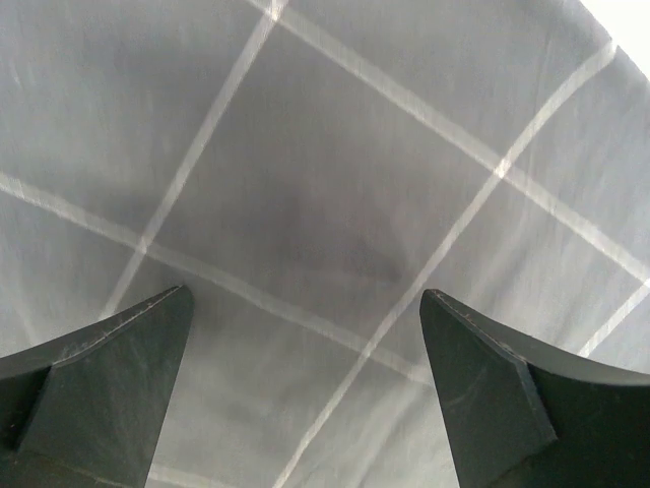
**Where is the cloth at pixel (336,173) left-right relative to the gripper fingers, and how far? Measure in mm.**
11mm to the right

**How far in front of the tool tip does the cloth at pixel (336,173) sit along the approach axis, ignoring sideways offset? Measure in mm.**
approximately 26mm

